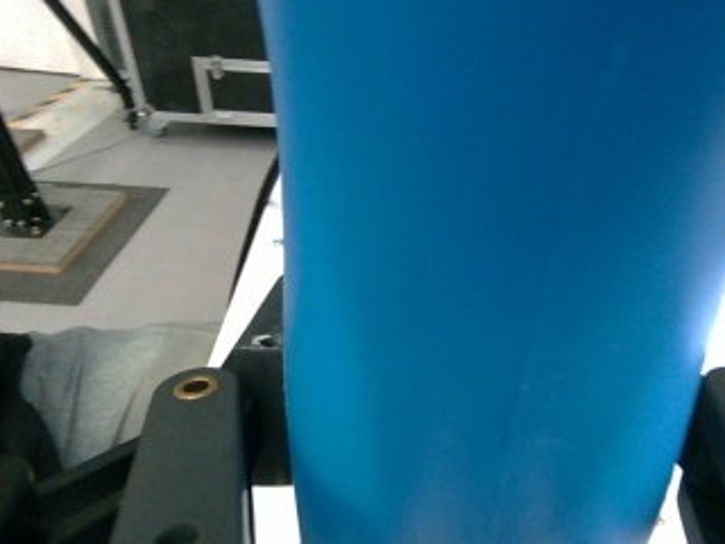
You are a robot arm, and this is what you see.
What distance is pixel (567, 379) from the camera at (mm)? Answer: The distance from the camera to pixel (567, 379) is 52 mm.
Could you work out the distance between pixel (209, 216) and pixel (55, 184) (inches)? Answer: The real-world distance between pixel (209, 216) and pixel (55, 184) is approximately 23.0 in.
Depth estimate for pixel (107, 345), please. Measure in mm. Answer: The depth of pixel (107, 345) is 461 mm.
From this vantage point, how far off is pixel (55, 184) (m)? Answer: Pixel (55, 184) lies at roughly 1.783 m from the camera.
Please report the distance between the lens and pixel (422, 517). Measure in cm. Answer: The depth of pixel (422, 517) is 6.3 cm.
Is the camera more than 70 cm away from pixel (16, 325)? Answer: Yes
